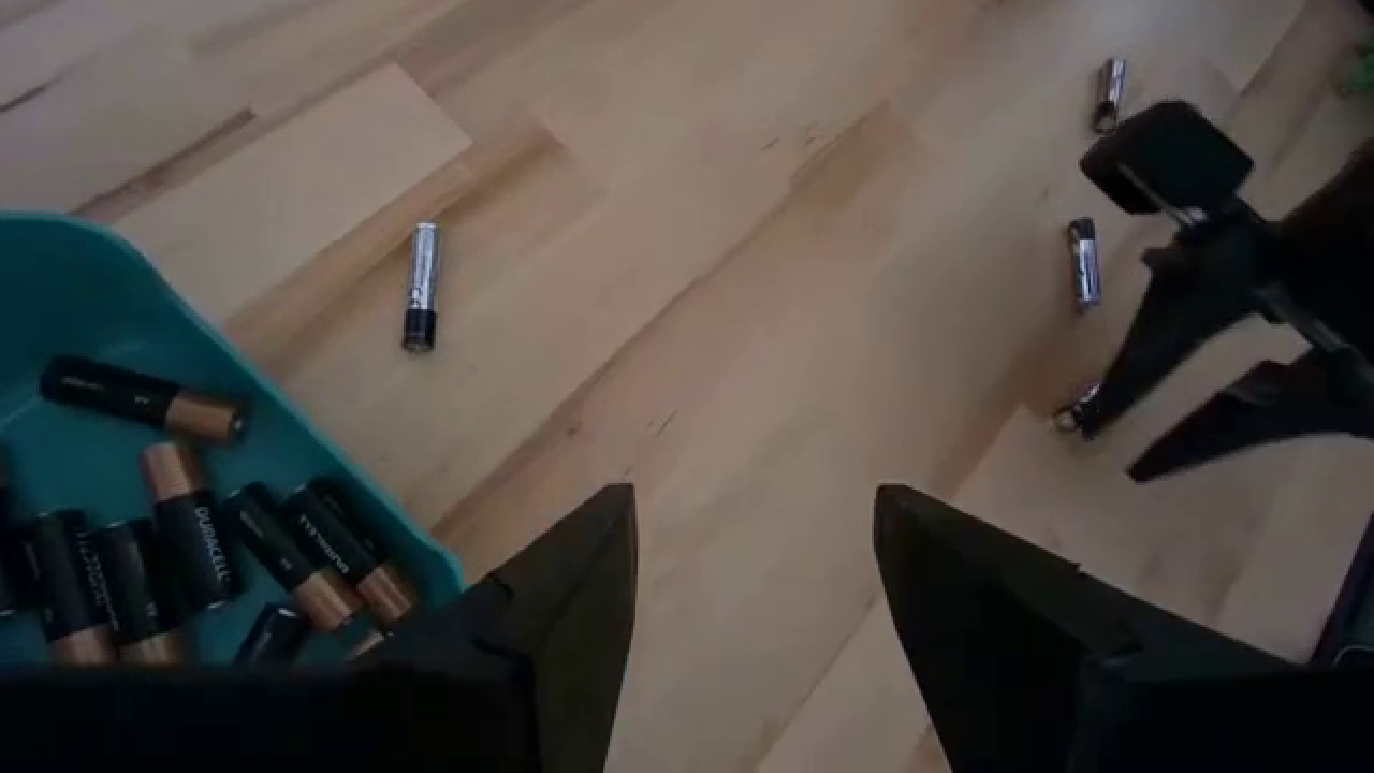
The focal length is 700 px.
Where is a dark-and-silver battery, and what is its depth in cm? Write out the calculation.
Pixel: (1080, 228)
Edge pixels: (1079, 220), (1089, 307)
Apparent span = √((1089 - 1079)² + (307 - 220)²) = 88 px
True span ≈ 4.3 cm
Distance = focal length × true span / apparent span = 700 × 4.3 / 88 = 34.2 cm
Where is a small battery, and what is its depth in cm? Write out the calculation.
Pixel: (421, 312)
Edge pixels: (418, 351), (428, 223)
Apparent span = √((428 - 418)² + (351 - 223)²) = 128 px
True span ≈ 4.5 cm
Distance = focal length × true span / apparent span = 700 × 4.5 / 128 = 24.6 cm
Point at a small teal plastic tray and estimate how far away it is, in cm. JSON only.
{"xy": [93, 308], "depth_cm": 18.8}
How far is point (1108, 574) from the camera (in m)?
0.30
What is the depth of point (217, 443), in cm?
20.3
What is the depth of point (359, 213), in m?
0.24
